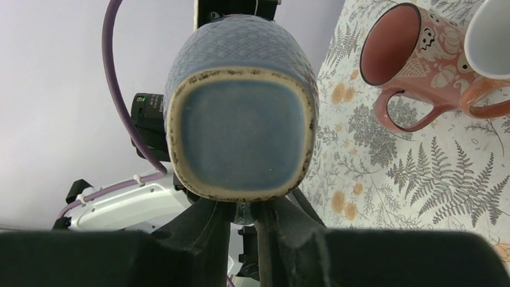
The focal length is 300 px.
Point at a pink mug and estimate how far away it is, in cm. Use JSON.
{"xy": [413, 60], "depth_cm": 27.8}
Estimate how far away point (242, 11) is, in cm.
21.3
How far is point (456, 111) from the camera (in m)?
0.348
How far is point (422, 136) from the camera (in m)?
0.385
